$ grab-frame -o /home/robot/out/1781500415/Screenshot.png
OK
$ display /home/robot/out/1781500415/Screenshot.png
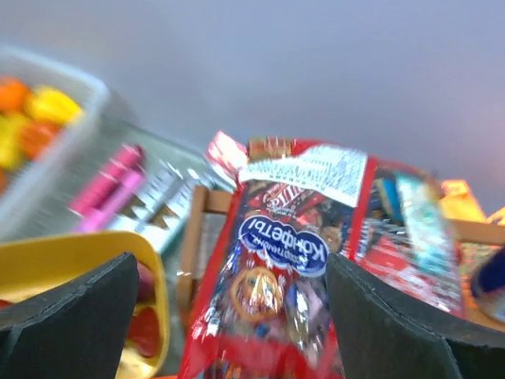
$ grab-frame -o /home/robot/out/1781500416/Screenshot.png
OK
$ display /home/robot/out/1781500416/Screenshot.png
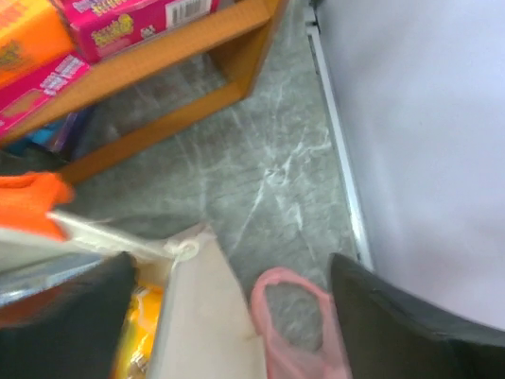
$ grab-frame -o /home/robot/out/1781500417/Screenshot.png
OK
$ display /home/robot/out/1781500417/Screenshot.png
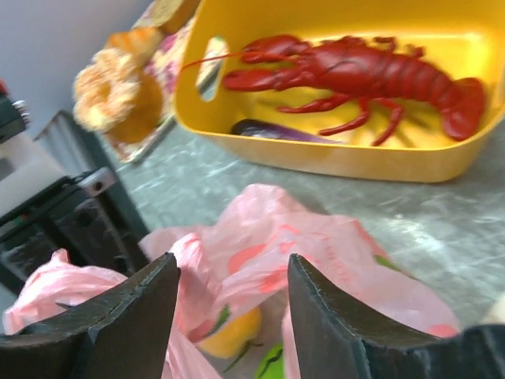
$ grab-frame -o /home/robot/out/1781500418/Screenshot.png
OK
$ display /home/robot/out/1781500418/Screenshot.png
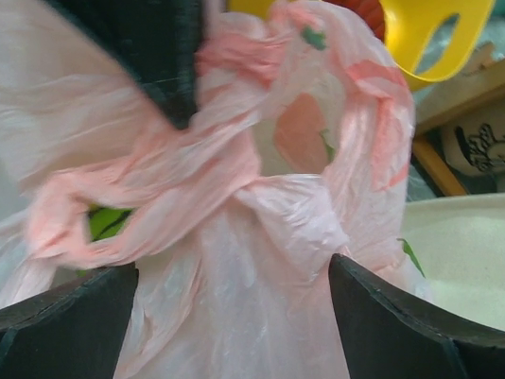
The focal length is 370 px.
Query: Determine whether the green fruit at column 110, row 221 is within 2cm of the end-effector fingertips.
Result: no
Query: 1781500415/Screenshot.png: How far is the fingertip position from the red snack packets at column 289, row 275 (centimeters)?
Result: My estimate: 11.6cm.
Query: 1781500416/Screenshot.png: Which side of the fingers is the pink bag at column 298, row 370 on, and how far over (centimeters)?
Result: About 6.4cm to the right.
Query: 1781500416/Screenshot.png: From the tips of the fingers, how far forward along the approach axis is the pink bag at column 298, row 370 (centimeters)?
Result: 4.7cm ahead.
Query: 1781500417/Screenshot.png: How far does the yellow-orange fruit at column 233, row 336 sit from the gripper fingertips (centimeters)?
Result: approx 25.0cm
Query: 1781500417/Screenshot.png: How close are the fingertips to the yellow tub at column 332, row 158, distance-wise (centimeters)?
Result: I'd put it at 22.5cm.
